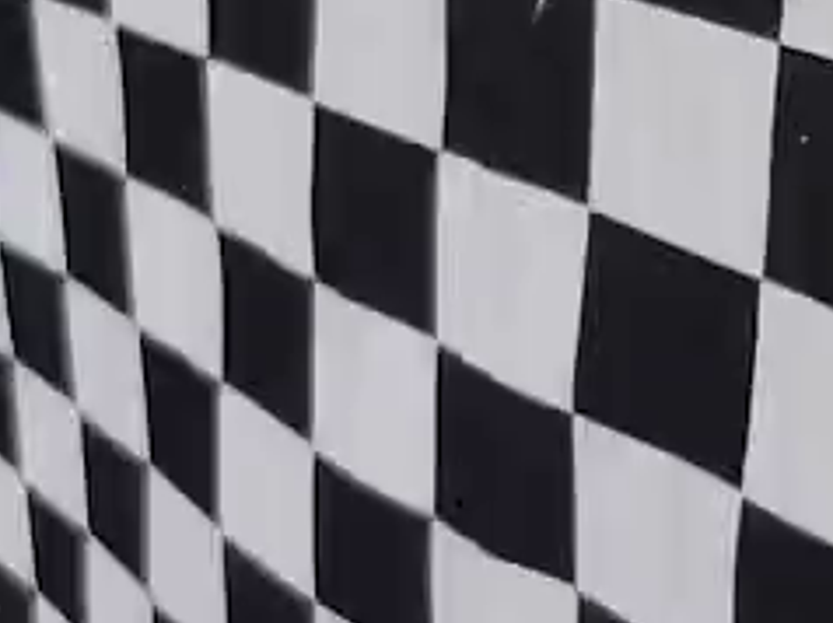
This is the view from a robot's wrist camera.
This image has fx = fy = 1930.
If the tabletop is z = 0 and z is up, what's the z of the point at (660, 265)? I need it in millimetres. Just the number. 0
